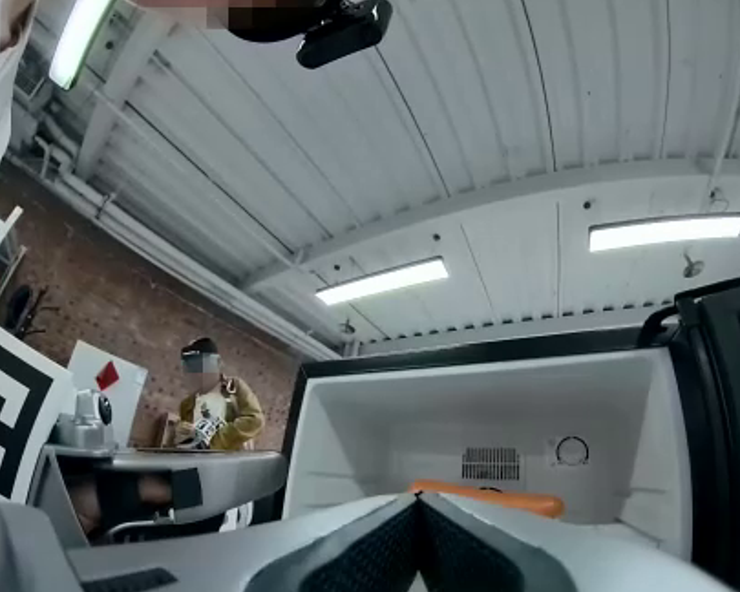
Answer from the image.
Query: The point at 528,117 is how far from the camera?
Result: 51.7 inches, roughly.
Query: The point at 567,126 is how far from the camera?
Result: 49.8 inches, roughly.
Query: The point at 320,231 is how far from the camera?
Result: 92.2 inches, roughly.
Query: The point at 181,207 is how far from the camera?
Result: 90.5 inches, roughly.
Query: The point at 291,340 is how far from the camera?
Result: 125.0 inches, roughly.
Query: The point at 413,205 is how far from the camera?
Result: 78.1 inches, roughly.
